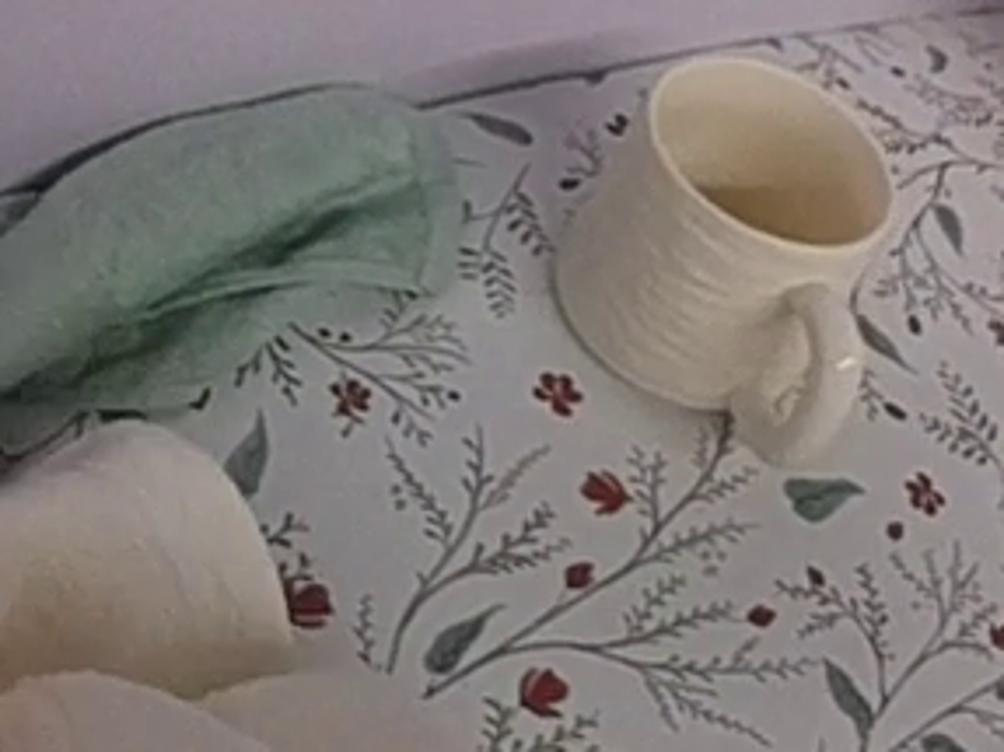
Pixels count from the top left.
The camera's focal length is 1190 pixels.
Should the mug be slid right or left to be centred horizontally, assuming the camera doesn't move?
Answer:
left
Is the mug narrow enough to be grasped by fingers that can open only to 2 inches?
Answer:
no
